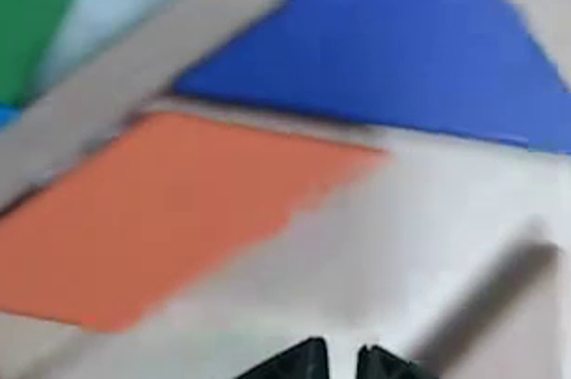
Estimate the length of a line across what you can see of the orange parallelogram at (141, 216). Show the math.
Physical span ≈ 2.4 cm
Opposite edges: (99, 149), (186, 285)
Span in pixels = √((186 - 99)² + (285 - 149)²) = 161 px
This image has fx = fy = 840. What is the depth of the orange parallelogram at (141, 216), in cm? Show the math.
Distance = focal length × physical span / span in pixels = 840 × 2.4 / 161 = 12.5 cm
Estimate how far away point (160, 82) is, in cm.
12.6
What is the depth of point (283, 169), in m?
0.127
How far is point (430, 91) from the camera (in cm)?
12.6
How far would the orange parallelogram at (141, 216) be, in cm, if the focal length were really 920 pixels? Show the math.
Distance = focal length × physical span / span in pixels = 920 × 2.4 / 161 = 13.7 cm
